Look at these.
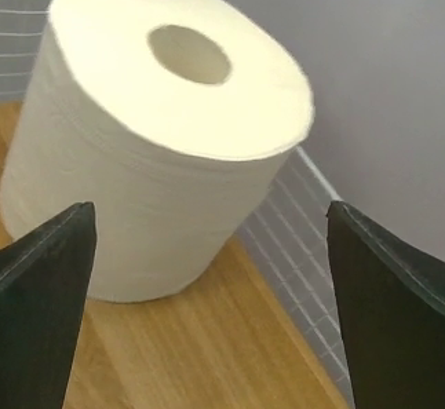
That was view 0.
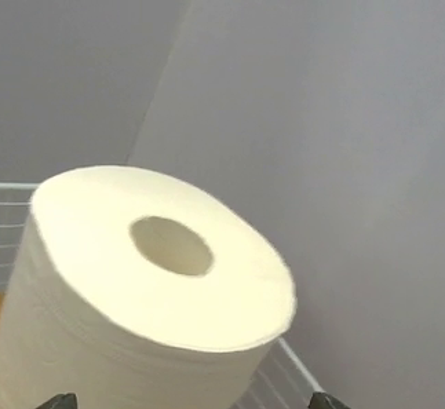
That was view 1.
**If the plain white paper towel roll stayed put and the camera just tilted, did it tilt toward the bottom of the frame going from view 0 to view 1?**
no

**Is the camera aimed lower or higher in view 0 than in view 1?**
lower

